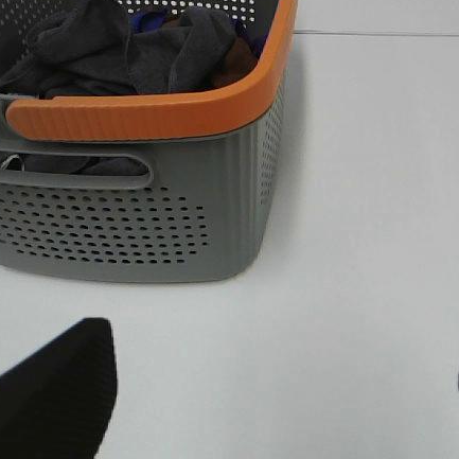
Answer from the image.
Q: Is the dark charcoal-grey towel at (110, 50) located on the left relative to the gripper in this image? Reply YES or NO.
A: YES
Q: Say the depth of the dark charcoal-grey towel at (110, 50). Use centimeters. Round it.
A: 47
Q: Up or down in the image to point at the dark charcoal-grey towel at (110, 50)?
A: up
